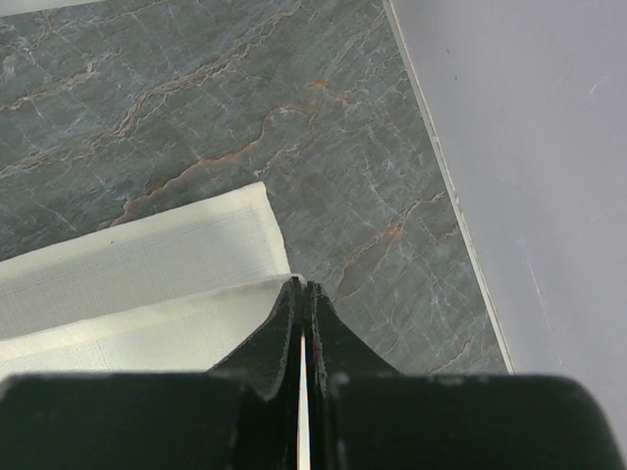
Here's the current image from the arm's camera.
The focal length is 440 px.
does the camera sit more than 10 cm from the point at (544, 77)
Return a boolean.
true
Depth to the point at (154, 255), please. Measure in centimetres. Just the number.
21.4
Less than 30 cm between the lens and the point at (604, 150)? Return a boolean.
true
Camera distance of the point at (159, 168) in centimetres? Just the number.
21.7
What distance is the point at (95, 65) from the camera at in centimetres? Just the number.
20.4
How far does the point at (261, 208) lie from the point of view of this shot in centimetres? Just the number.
24.1
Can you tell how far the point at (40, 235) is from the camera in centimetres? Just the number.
19.2
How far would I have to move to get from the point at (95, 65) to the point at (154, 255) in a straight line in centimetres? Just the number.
9.4
